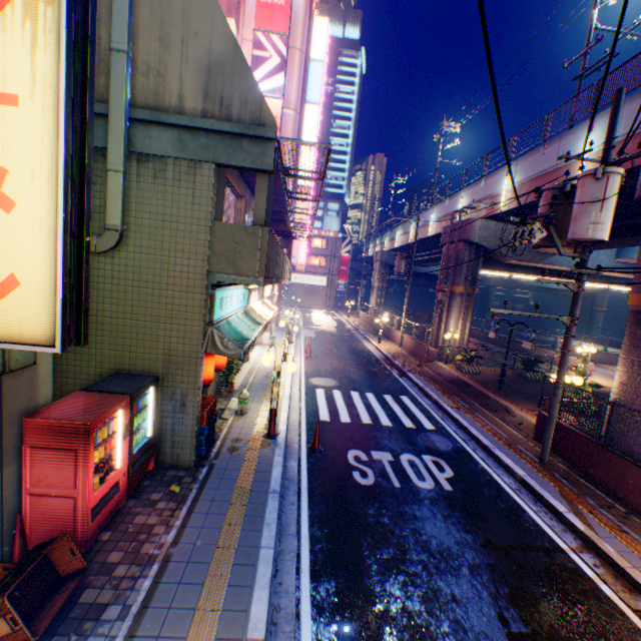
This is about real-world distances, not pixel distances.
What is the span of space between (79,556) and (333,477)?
4.97m

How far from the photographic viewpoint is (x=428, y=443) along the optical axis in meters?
10.1

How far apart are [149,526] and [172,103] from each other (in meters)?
7.78

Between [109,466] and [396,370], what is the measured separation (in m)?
15.6

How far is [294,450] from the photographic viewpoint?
28.7 feet

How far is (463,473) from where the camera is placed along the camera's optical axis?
28.2 ft

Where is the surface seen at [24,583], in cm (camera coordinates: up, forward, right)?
(-324, 395, -365)

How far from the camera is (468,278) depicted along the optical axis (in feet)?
66.0

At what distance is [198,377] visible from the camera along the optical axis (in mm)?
6957

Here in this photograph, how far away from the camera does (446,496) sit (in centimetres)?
752

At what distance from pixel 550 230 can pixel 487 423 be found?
6.95 metres

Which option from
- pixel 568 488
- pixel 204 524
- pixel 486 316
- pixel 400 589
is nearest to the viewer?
pixel 400 589

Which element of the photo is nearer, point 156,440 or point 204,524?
point 204,524

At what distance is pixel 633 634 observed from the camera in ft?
15.6

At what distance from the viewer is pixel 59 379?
6.79 m

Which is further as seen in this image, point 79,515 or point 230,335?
point 230,335

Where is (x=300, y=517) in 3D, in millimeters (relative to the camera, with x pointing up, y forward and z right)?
(-3891, 6336, -386)

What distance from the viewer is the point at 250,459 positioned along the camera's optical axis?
25.4 ft

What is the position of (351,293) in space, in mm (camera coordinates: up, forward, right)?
(5673, 68500, 6529)

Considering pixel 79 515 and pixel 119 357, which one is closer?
pixel 79 515

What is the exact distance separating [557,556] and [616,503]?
117 inches

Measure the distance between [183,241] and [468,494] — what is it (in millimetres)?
8662

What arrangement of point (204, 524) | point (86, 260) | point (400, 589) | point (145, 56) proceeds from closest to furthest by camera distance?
point (86, 260), point (400, 589), point (204, 524), point (145, 56)
